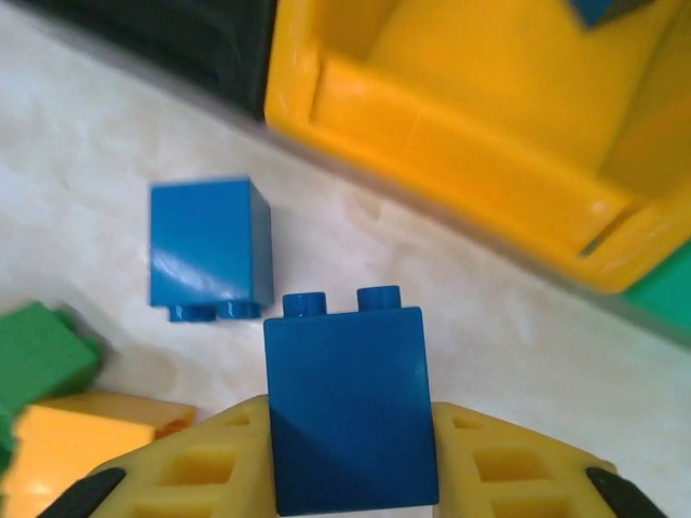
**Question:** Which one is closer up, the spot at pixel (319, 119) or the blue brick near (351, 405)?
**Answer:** the blue brick near (351, 405)

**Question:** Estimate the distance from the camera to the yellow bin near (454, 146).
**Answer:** approx. 11.7 centimeters

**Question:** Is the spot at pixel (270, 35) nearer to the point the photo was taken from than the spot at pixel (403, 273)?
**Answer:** yes

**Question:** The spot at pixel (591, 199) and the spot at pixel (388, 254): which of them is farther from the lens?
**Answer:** the spot at pixel (388, 254)

